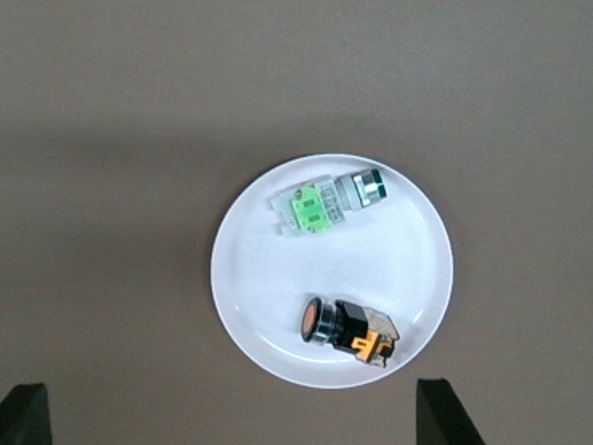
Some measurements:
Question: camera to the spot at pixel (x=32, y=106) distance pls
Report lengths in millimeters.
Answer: Looks like 466 millimeters.

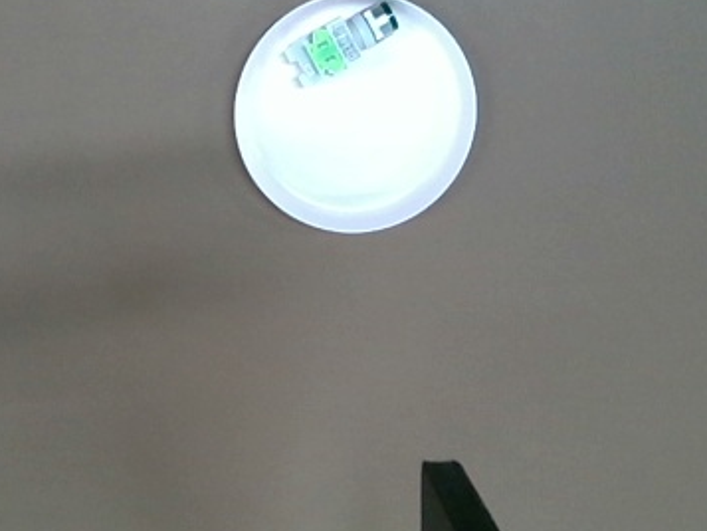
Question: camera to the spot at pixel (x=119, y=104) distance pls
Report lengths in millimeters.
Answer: Looks like 574 millimeters.

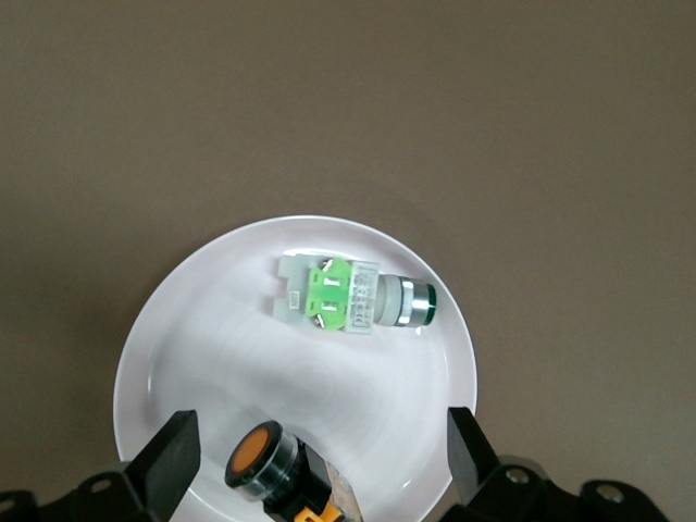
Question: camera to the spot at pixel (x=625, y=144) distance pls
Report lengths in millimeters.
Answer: Looks like 280 millimeters.

